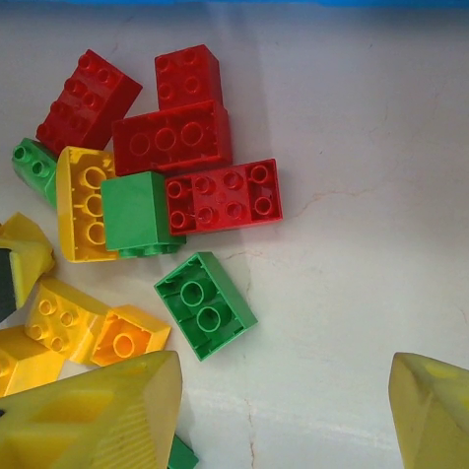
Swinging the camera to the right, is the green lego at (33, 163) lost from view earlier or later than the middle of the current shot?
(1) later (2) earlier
2

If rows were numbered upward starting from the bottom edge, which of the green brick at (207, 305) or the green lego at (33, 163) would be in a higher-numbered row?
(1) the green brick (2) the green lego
2

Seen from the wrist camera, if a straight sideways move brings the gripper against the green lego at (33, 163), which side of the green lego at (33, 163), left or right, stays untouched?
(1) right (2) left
2

